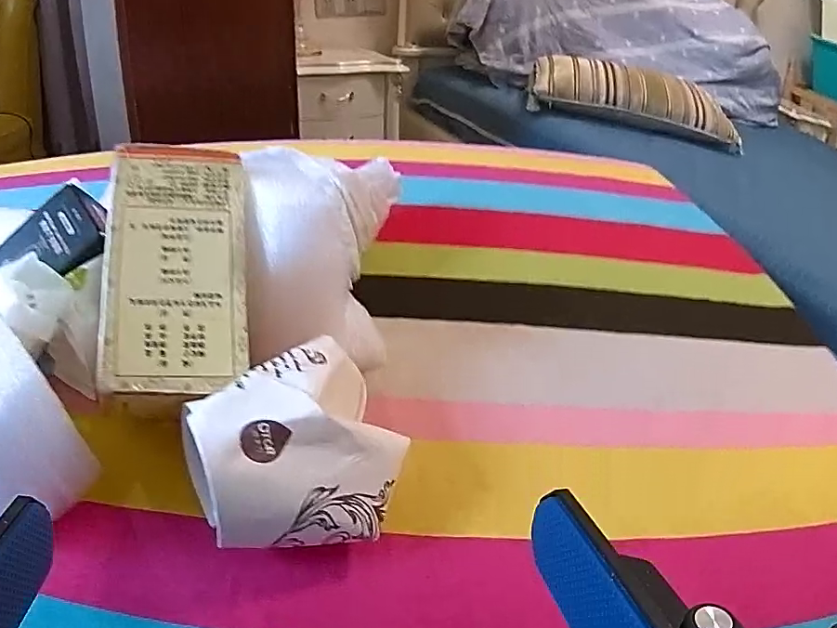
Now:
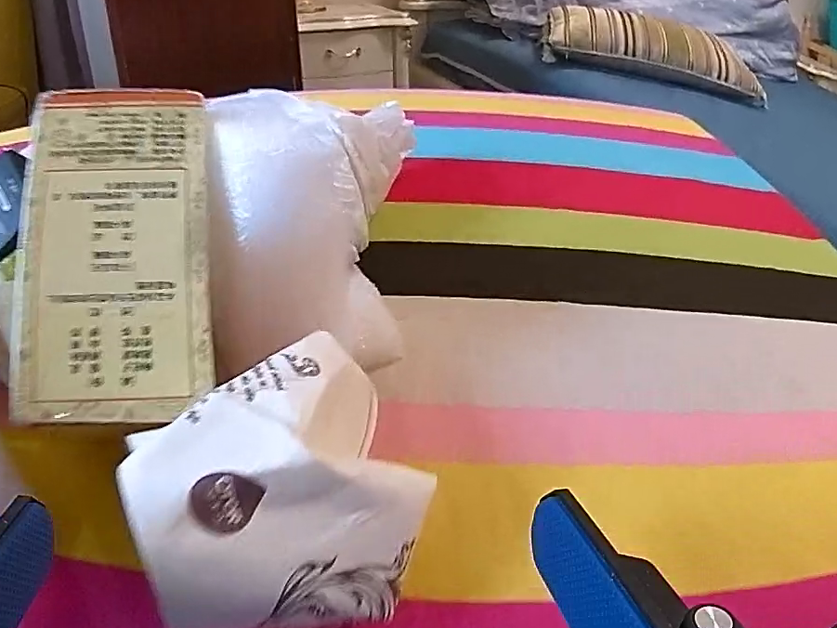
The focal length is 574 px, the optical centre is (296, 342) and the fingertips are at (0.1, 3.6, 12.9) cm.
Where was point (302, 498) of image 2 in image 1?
[317, 441]
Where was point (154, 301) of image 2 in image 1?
[207, 307]
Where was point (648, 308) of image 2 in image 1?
[597, 332]
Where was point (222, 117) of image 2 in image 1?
[255, 173]
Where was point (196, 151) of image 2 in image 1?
[237, 199]
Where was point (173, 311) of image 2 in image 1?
[220, 315]
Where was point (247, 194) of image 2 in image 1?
[274, 233]
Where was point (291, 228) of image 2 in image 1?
[304, 260]
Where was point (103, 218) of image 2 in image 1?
[168, 244]
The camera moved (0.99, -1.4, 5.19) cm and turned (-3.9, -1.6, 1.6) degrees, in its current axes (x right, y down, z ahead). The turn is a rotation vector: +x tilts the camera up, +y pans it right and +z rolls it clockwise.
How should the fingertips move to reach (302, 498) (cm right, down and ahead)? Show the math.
Same point in image 1: (317, 441)
Lens distortion: small
Without the rotation = (317, 441) rotated by (3.9, 1.6, -1.6) degrees = (335, 400)
Parallax in y = 400 - 498 = -98 px
Pixels from centre = 400 - 342 = 58 px
Depth = (focal length · move down - pixels from centre · move ahead) / parallax = (574 · (-1.4) - 58 · 5.19) / (-98) = (-803.6 - 301.02) / (-98) = -1104.62 / (-98) = 11.3 cm
Right of the camera = (x - centre x) · depth / focal length = (302 - 296) · 11.3 / 574 = 0.1 cm
Down from the camera = (y - centre y) · depth / focal length = (498 - 342) · 11.3 / 574 = 3.1 cm
From the fingertips = (right, down, depth) - fingertips = (0.1, 3.1, 11.3) - (0.1, 3.6, 12.9) = (0.0, -0.5, -1.6) cm
Between the fingers? yes
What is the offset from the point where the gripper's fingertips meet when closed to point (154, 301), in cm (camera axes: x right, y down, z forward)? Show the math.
Same point in image 1: (207, 307)
Lens distortion: small
Without the rotation = (207, 307) rotated by (3.9, 1.6, -1.6) degrees = (221, 270)
Parallax in x = 221 - 154 = 67 px
Pixels from centre = 221 - 296 = -75 px
Depth = (focal length · move right - pixels from centre · move ahead) / parallax = (574 · 0.99 - (-75) · 5.19) / 67 = (568.26 - (-389.25)) / 67 = 957.51 / 67 = 14.3 cm
Right of the camera = (x - centre x) · depth / focal length = (154 - 296) · 14.3 / 574 = -3.5 cm
Down from the camera = (y - centre y) · depth / focal length = (301 - 342) · 14.3 / 574 = -1.0 cm
From the fingertips = (right, down, depth) - fingertips = (-3.5, -1.0, 14.3) - (0.1, 3.6, 12.9) = (-3.6, -4.6, 1.4) cm
Between the fingers? no
